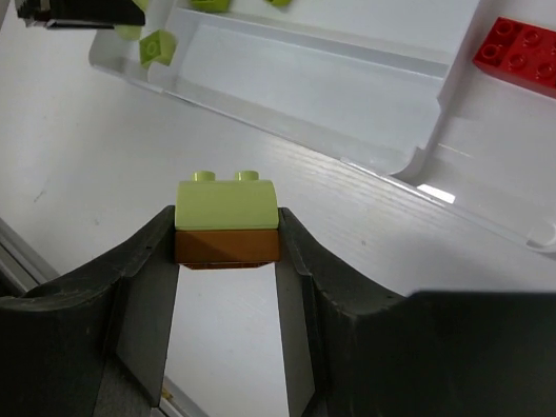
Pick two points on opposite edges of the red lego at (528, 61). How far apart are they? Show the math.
Physical size ≈ 3.4 cm
Edge pixels: (520, 85), (540, 27)
Size in the image = √((540 − 520)² + (85 − 27)²) = 61 px
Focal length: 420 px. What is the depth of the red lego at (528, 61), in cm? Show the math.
Depth = focal length × physical size / size in the image = 420 × 3.4 / 61 = 23.4 cm
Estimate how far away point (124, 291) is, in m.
0.08
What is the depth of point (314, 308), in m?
0.07
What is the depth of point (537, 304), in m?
0.03
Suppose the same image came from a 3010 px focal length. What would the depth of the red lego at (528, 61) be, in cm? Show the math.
Depth = focal length × physical size / size in the image = 3010 × 3.4 / 61 = 167.8 cm
